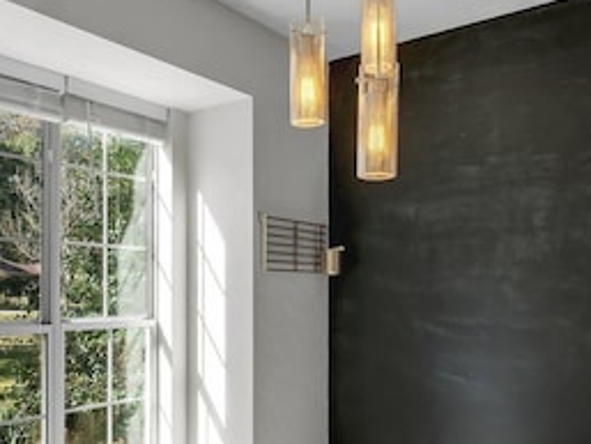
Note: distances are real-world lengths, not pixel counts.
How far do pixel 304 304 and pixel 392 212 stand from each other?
27.0 inches

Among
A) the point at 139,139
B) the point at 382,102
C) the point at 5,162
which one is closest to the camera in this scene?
the point at 382,102

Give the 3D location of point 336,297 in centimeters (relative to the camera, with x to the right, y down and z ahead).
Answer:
(22, 46, 374)

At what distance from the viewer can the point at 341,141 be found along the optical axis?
380 cm

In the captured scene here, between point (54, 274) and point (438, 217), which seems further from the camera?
point (438, 217)

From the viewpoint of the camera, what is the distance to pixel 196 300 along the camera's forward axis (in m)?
3.40

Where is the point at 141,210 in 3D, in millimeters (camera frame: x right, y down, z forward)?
(-827, -50, 3348)

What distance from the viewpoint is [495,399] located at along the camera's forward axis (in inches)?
126

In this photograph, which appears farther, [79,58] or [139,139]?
[139,139]

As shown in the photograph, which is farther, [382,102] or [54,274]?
[54,274]

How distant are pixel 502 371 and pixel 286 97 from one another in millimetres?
1781

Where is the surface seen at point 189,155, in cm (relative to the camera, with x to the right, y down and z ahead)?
(-59, -34, 348)

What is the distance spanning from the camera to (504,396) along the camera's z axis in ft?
10.4

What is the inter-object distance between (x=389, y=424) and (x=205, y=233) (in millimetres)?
1437

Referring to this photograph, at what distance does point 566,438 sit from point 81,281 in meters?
2.39

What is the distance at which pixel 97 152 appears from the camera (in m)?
3.13

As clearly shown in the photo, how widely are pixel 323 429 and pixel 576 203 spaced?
1.75 meters

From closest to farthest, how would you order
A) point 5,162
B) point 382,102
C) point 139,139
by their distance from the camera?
1. point 382,102
2. point 5,162
3. point 139,139

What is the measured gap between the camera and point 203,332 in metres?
3.33

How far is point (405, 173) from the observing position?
11.7 feet

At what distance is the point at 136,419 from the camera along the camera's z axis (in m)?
3.21

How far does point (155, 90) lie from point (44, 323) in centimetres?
123

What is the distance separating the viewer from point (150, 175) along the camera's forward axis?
11.2ft
